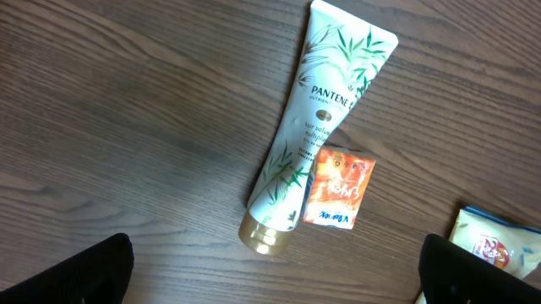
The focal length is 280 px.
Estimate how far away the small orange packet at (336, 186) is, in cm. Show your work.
Actual span ≈ 7.4 cm
Edge pixels: (325, 225), (348, 151)
Span in pixels = sqrt((348 - 325)^2 + (225 - 151)^2) = 77 px
Distance = focal length * actual span / span in pixels = 280 * 7.4 / 77 = 26.9 cm
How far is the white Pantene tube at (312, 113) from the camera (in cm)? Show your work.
Actual span ≈ 20.9 cm
Edge pixels: (250, 246), (357, 18)
Span in pixels = sqrt((357 - 250)^2 + (246 - 18)^2) = 252 px
Distance = focal length * actual span / span in pixels = 280 * 20.9 / 252 = 23.2 cm
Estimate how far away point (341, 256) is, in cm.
31.4
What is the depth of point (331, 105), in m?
0.209
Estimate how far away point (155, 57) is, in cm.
22.8
